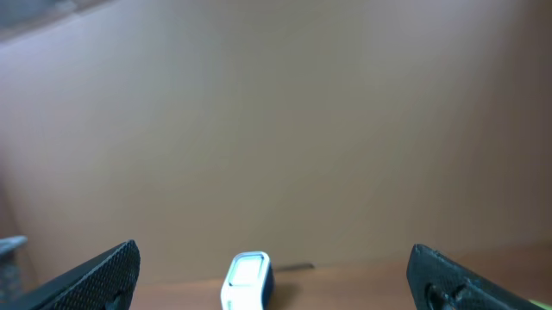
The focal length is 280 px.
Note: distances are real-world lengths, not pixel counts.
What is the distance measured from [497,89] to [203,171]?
0.65 metres

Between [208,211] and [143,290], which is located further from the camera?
[143,290]

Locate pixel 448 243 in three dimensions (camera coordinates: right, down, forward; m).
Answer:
(0.379, 0.193, 0.599)

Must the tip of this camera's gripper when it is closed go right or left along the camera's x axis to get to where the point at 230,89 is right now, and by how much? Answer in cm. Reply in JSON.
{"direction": "left", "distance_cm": 9.8}

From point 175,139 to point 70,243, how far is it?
50.1cm

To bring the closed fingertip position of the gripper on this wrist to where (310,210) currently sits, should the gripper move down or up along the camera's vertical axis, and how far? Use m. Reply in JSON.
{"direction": "down", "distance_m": 0.098}

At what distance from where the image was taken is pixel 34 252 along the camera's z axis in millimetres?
875

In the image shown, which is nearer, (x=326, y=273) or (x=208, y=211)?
(x=326, y=273)

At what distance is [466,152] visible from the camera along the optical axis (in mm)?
561

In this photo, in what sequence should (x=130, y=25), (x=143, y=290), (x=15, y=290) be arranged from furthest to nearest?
(x=143, y=290), (x=130, y=25), (x=15, y=290)

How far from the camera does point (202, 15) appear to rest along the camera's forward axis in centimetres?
63.0

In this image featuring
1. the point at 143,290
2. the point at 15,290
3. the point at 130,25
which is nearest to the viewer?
the point at 15,290

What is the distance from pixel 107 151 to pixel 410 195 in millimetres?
762

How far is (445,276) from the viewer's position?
75 mm

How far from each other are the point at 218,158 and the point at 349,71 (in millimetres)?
358

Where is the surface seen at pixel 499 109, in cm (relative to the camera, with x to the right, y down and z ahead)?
(43.8, -8.6, 53.6)

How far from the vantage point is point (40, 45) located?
0.74m

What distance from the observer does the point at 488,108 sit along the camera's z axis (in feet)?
1.77

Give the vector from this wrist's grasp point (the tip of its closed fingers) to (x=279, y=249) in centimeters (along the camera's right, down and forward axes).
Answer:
(1.4, 20.1, 59.6)

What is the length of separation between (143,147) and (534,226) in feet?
2.92

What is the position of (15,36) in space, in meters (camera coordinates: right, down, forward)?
(-0.698, -0.319, 0.753)

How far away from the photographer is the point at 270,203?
67.3cm

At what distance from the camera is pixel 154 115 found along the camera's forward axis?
69.9 cm

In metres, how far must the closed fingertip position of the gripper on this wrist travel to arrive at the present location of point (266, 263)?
0.54

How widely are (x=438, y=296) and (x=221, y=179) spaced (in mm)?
635

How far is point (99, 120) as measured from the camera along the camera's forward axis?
2.420ft

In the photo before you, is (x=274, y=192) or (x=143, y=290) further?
(x=143, y=290)
